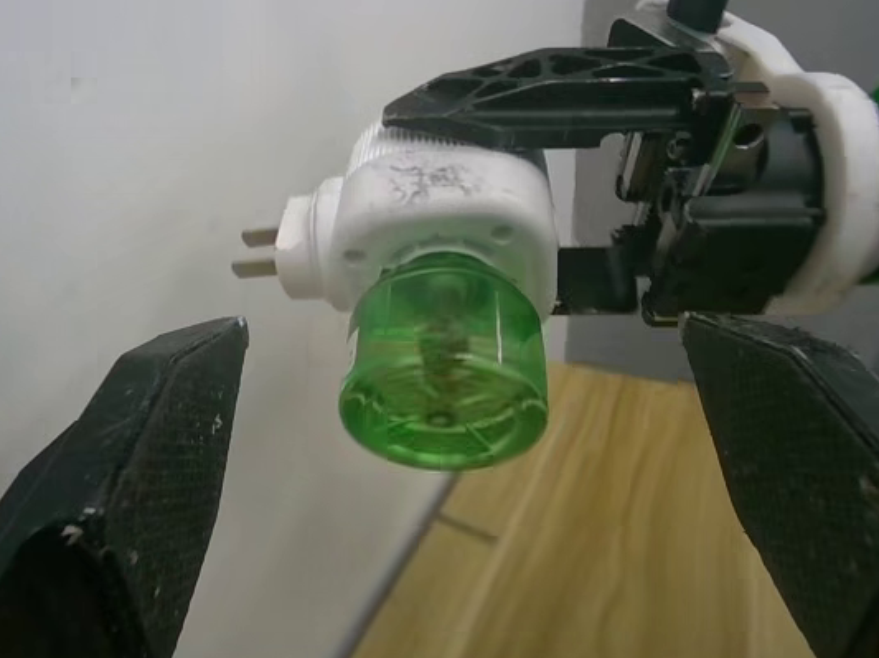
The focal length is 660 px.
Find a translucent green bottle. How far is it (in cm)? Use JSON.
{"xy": [449, 361], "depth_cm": 10.6}
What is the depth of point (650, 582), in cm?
38.8
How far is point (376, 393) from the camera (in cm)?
11.0
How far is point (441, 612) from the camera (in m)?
0.38
